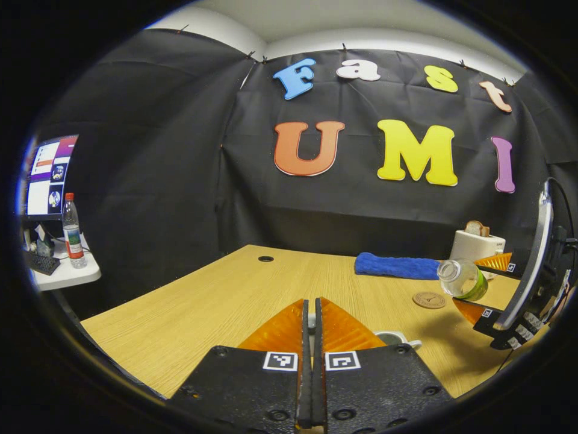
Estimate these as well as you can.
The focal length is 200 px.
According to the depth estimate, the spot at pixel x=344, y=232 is 72.0 centimetres from the camera.
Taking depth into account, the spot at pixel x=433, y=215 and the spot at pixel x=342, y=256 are 40.6 centimetres apart.
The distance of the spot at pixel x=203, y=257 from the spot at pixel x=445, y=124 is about 131.0 centimetres.
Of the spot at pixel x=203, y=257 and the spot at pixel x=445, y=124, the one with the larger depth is the spot at pixel x=203, y=257.
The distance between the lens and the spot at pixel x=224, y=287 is 40.5 centimetres.
